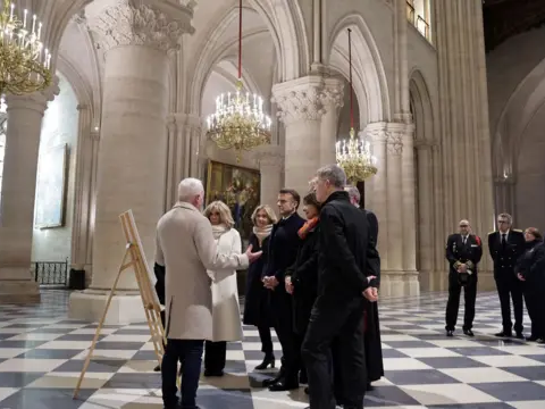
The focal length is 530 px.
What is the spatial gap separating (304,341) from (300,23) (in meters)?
10.9

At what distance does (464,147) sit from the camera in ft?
67.8

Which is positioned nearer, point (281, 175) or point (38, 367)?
point (38, 367)

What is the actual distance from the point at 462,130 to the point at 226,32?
9.93 m

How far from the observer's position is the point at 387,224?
1564 cm

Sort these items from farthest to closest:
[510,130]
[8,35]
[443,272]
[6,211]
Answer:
[510,130] → [443,272] → [6,211] → [8,35]

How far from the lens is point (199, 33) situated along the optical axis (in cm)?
1624

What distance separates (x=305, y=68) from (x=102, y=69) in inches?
337

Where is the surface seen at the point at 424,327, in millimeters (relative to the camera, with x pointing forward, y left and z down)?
(7402, -2103, 1710)

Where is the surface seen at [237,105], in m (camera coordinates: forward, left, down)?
(12.36, 0.81, -2.32)

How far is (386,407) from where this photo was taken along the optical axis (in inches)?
128

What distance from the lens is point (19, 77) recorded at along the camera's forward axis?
28.5ft

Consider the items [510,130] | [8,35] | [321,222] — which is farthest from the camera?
[510,130]

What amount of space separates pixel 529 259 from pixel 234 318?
431cm

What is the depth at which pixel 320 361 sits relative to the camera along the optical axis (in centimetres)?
282

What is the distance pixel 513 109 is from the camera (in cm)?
2819

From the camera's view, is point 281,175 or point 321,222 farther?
point 281,175

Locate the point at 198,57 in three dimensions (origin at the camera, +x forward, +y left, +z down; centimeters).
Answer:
(1644, 231, -457)

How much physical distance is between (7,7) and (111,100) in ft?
8.11

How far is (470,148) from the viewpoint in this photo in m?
20.7

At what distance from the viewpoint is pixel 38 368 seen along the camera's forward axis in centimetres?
410

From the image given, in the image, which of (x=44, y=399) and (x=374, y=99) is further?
(x=374, y=99)

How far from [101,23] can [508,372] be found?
6665 millimetres
